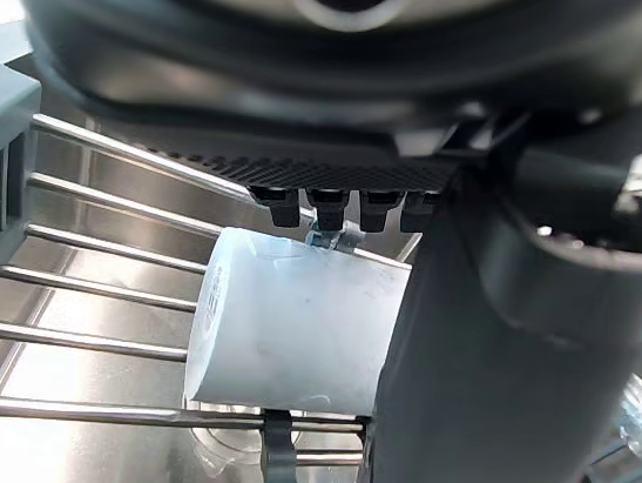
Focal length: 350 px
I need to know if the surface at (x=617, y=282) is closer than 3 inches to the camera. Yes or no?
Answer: Yes.
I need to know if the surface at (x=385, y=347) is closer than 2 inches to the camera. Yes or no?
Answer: No.
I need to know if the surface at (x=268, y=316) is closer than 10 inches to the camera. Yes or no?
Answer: Yes.
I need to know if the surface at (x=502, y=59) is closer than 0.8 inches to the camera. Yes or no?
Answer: No.
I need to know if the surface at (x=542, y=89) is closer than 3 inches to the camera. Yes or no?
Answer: Yes.
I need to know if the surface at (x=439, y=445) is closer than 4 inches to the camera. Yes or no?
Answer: Yes.
